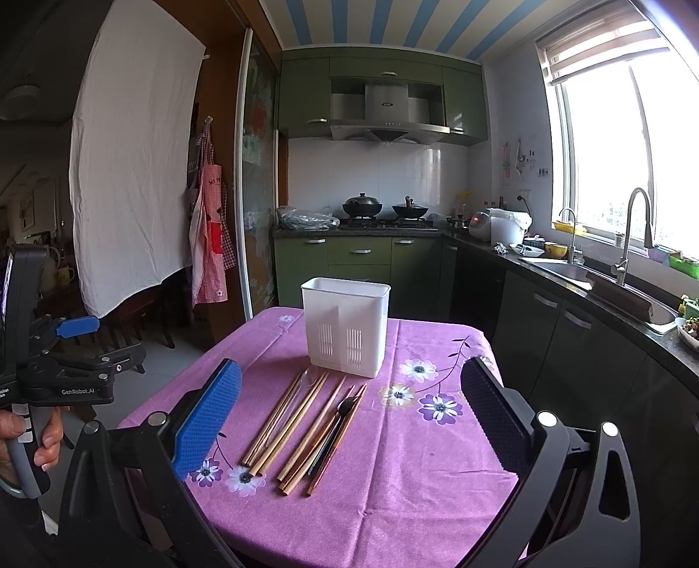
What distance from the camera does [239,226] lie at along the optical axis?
1.332 metres

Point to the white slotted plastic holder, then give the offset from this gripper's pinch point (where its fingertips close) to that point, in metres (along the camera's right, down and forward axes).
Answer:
(347, 326), offset (-0.002, 0.025, 0.307)

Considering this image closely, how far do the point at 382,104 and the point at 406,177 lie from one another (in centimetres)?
72.4

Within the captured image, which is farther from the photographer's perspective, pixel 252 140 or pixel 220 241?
pixel 252 140

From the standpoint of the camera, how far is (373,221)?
216.7 cm

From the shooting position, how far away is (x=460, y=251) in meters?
1.600

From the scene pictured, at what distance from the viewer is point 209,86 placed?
1094mm

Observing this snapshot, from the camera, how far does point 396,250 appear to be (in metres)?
1.955

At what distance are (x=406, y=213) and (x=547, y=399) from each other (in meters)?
1.723

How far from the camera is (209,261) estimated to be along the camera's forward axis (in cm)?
130.9

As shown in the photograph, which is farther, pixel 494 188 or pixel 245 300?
pixel 494 188

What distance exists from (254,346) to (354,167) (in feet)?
6.923

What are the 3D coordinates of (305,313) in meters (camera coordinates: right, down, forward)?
(-0.072, 0.043, 0.460)

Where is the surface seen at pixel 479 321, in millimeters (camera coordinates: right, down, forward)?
(735, 184, 1372)

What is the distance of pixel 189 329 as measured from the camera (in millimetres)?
2069

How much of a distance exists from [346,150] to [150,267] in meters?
1.914

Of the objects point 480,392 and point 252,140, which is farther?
point 252,140

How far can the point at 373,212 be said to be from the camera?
81.61 inches
